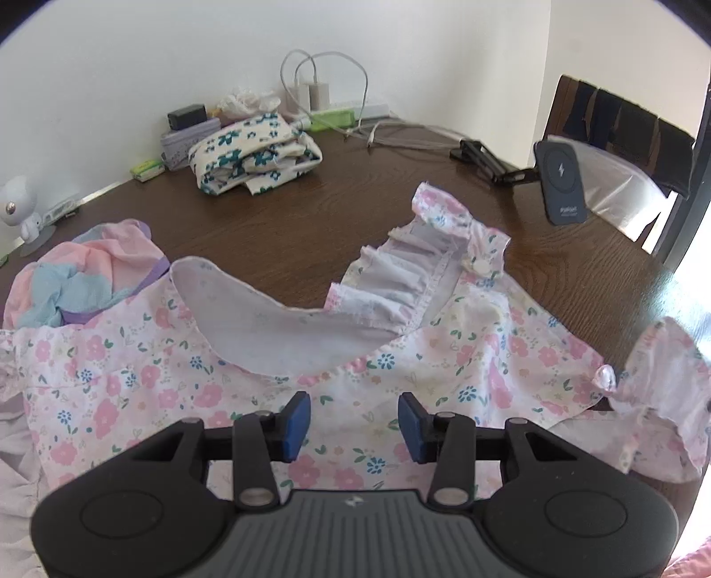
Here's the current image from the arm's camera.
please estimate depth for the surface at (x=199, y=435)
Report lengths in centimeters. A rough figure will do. about 8 centimeters
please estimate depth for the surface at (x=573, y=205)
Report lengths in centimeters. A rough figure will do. about 27 centimeters
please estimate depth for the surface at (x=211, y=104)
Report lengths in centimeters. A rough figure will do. about 46 centimeters
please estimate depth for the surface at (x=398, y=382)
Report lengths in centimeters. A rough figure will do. about 18 centimeters
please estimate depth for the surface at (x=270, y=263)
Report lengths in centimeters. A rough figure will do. about 27 centimeters
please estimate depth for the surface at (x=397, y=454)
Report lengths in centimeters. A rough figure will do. about 16 centimeters
